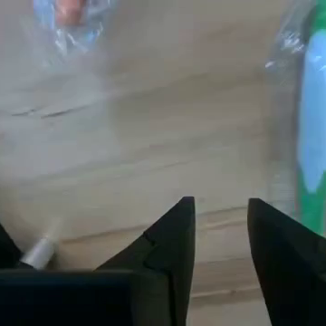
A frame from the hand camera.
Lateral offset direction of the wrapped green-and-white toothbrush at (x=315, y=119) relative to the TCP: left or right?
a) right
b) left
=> a)
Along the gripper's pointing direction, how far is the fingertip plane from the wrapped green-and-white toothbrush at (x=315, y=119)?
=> 1.0 cm
